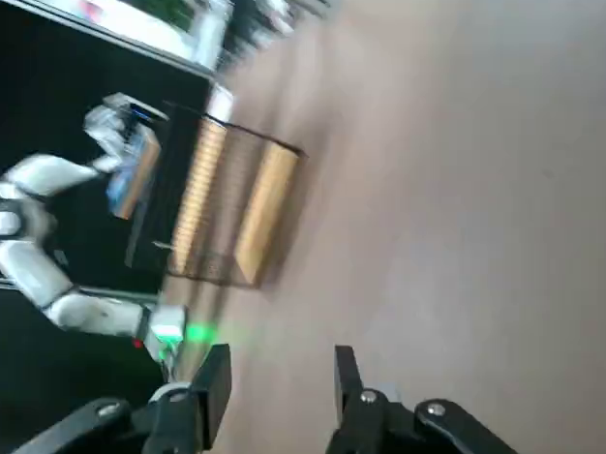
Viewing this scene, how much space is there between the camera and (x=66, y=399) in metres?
1.075

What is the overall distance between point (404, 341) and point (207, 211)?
0.451m

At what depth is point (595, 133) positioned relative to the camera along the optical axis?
26.5cm

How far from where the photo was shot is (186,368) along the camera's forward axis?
1.150 metres

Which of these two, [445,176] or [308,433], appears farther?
[308,433]

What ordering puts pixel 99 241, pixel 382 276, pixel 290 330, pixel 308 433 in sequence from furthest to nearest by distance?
pixel 99 241
pixel 290 330
pixel 308 433
pixel 382 276

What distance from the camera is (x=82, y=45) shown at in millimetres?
1448

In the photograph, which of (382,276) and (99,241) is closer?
(382,276)

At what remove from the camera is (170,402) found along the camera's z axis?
104mm

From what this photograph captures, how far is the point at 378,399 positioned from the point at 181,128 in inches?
26.73

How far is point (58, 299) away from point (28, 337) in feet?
0.900

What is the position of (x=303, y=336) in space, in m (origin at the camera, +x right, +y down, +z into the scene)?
(0.001, 0.164, 0.562)

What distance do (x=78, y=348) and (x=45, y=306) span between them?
0.829ft

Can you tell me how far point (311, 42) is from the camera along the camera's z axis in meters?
0.869

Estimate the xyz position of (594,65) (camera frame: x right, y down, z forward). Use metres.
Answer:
(0.217, -0.120, 0.278)

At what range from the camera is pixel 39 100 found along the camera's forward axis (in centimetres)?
145.2

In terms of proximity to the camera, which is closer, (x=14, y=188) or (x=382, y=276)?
(x=382, y=276)

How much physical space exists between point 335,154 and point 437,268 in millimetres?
310

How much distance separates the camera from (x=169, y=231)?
0.734 metres

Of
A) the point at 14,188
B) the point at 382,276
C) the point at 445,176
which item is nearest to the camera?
the point at 445,176

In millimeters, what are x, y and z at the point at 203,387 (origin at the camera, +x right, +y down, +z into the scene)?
(-30, 49, 114)

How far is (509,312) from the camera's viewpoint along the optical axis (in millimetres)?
289

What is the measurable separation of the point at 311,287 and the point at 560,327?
0.365 meters
